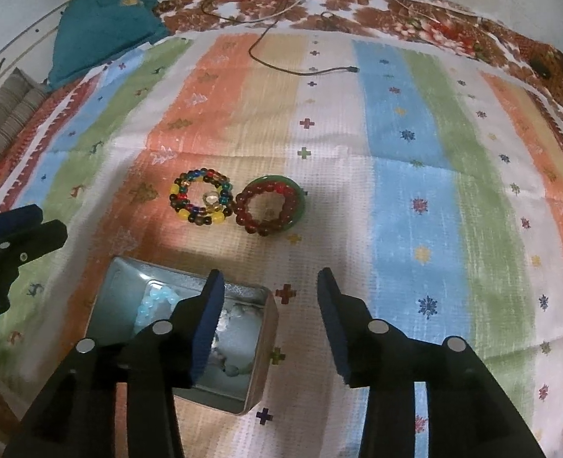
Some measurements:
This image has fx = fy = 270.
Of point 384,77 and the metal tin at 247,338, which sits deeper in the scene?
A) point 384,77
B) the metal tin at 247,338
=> A
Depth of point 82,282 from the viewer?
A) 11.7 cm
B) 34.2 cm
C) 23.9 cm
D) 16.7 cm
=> C
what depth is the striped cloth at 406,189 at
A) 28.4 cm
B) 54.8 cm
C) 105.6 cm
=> A
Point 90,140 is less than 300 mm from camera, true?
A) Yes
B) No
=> B
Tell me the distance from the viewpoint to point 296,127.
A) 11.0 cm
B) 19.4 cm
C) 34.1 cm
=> C
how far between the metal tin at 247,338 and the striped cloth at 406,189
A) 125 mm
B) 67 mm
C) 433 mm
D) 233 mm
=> D
